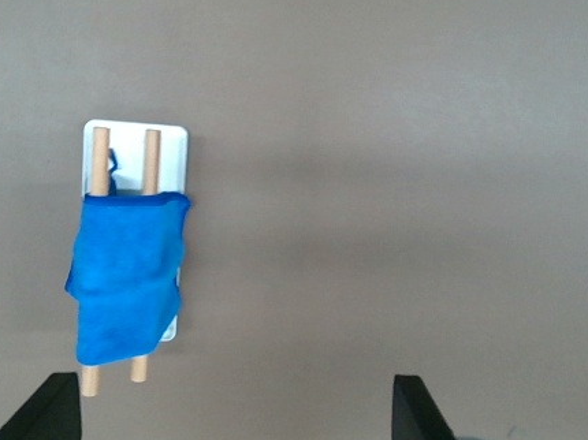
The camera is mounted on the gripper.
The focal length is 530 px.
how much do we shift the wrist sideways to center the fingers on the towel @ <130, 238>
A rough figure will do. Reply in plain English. Compared with the fingertips, the towel @ <130, 238> sits off to the side by 0.11 metres left.
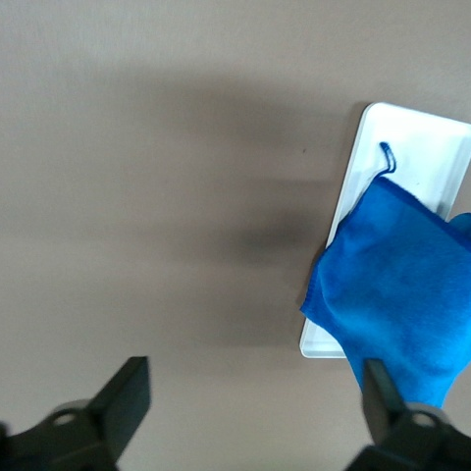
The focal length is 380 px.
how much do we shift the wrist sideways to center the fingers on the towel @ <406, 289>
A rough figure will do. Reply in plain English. Compared with the fingertips, the towel @ <406, 289> sits off to the side by 0.09 metres right.
